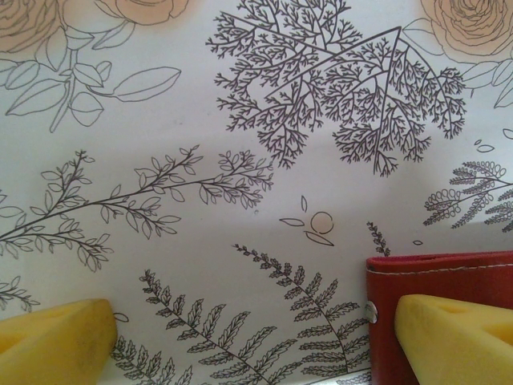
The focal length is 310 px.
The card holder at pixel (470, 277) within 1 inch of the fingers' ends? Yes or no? no
